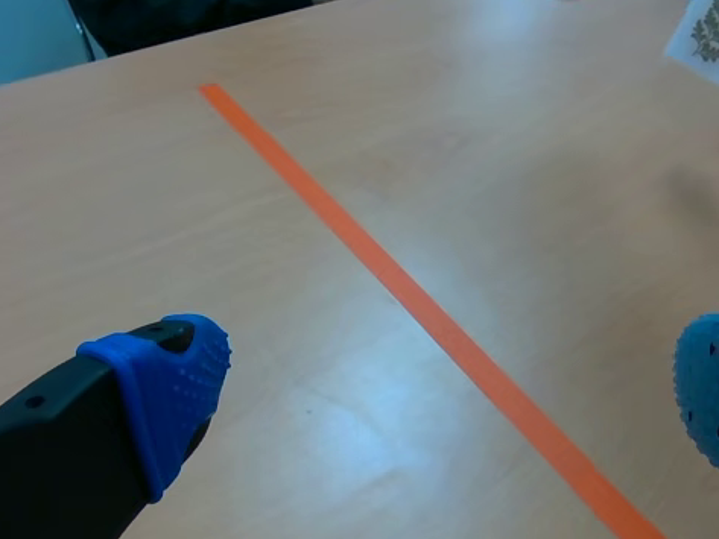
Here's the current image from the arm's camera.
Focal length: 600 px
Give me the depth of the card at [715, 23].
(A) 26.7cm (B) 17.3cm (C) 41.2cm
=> C
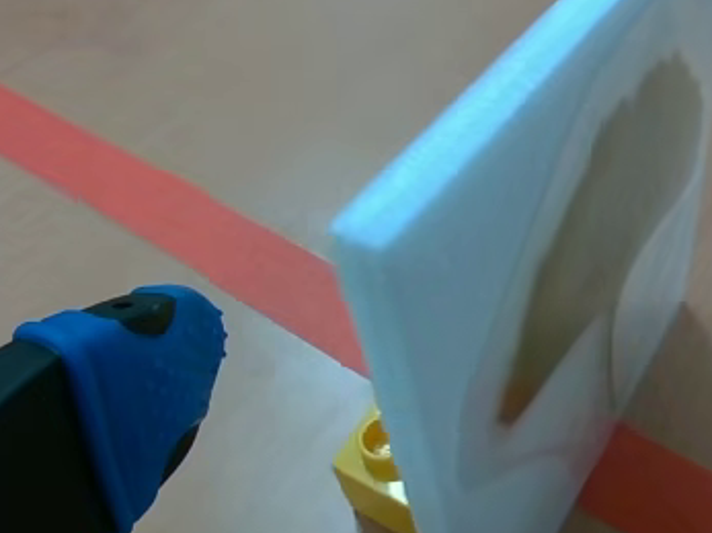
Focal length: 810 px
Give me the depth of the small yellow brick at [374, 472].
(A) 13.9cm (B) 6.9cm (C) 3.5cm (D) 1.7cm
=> A
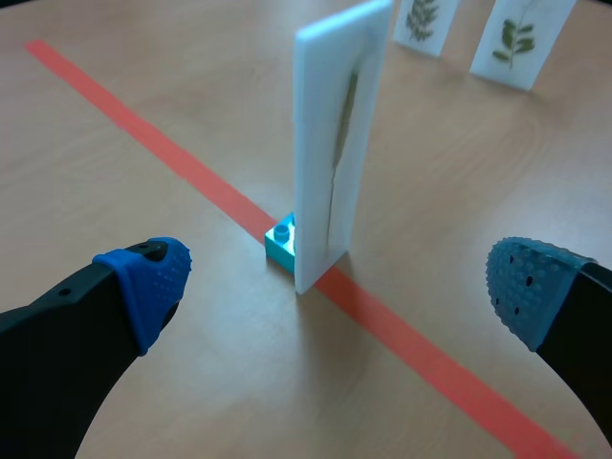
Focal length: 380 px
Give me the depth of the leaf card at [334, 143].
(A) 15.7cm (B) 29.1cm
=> A
